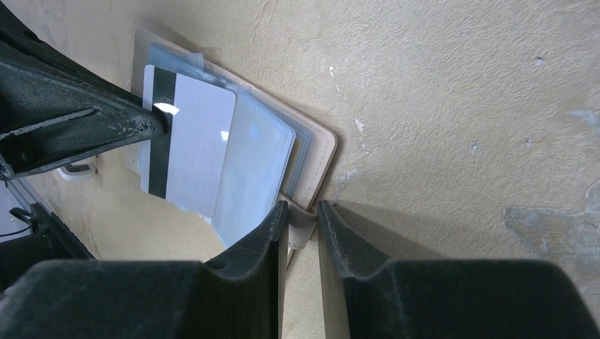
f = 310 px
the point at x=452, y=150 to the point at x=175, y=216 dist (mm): 208
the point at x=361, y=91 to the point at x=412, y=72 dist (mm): 22
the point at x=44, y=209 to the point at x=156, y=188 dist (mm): 423
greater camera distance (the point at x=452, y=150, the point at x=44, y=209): point at x=44, y=209
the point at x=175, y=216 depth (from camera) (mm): 243
